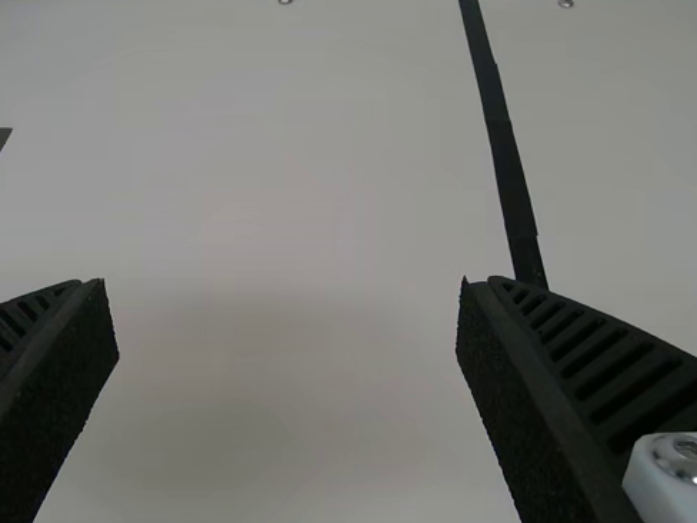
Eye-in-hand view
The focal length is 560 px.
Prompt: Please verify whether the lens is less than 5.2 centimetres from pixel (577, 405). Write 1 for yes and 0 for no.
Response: 0

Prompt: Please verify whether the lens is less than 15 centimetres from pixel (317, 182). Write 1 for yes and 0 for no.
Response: 0

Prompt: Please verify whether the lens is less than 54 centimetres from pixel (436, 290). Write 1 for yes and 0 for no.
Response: 1

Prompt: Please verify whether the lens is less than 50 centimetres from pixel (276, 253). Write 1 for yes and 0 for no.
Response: 1

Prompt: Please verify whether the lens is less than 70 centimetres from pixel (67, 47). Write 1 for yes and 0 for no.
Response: 1

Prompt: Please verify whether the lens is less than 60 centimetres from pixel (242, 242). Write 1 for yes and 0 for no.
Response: 1

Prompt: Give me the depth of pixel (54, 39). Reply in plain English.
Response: Close to 43.4 centimetres.

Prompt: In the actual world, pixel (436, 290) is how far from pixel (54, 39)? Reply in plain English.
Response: The distance is about 36.2 centimetres.

